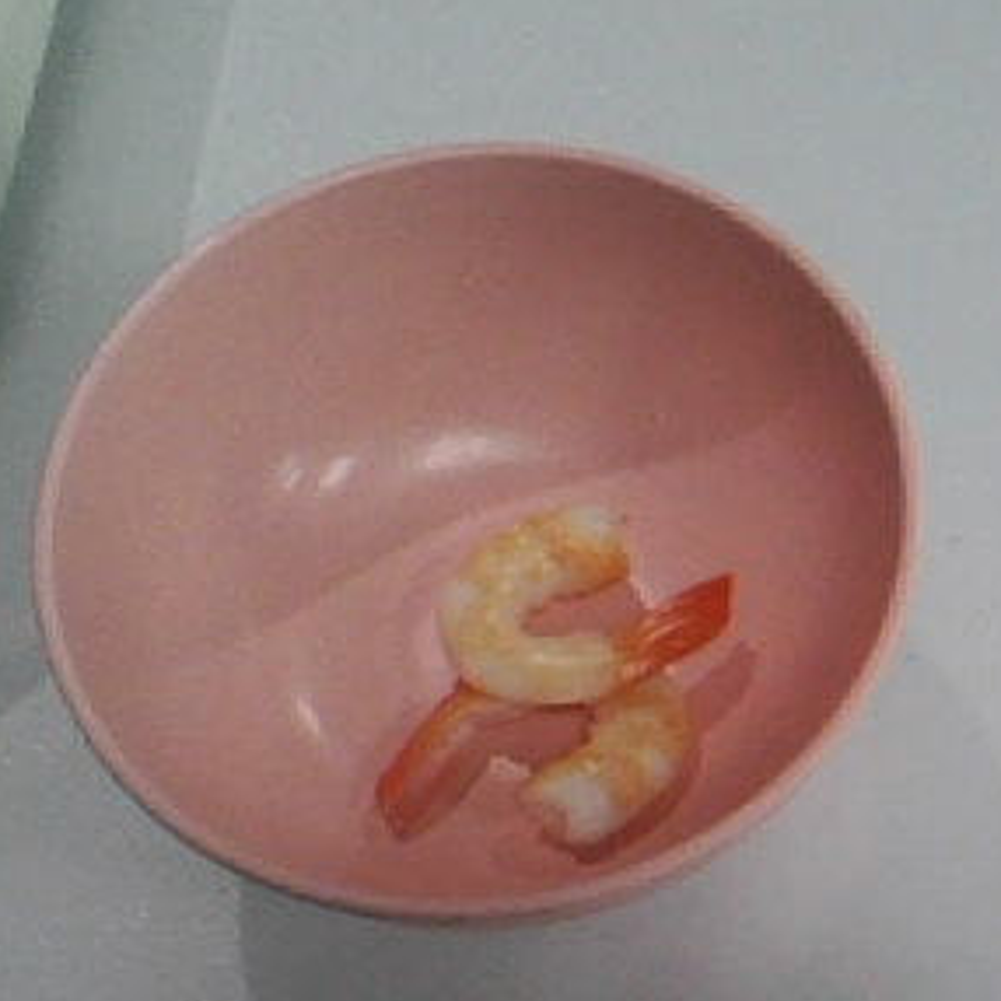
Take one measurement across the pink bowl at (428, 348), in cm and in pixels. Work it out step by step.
True span ≈ 13.3 cm
Opposite edges: (36, 533), (911, 533)
Span in pixels = 911 - 36 = 875 px
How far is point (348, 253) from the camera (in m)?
0.30
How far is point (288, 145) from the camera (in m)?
0.37
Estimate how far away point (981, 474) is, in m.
0.34
